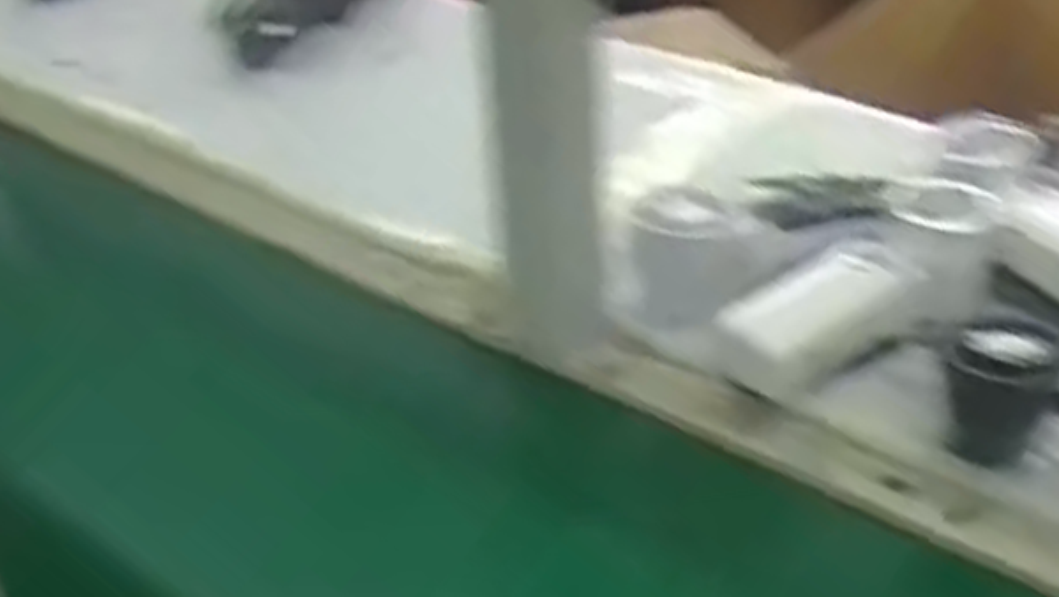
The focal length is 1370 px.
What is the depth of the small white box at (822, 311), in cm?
65.9
